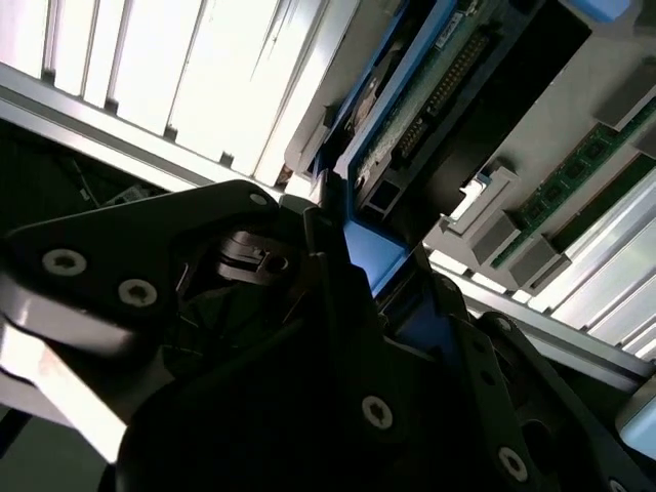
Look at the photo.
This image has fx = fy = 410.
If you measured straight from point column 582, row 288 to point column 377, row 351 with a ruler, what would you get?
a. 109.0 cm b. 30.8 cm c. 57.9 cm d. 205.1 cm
b
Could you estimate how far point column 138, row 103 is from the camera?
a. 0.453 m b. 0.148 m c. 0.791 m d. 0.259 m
d
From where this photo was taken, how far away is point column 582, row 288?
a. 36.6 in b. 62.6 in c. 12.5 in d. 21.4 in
c
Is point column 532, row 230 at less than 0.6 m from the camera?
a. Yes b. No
a
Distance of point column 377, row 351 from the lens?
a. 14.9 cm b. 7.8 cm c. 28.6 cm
b
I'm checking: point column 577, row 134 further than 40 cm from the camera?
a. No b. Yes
a
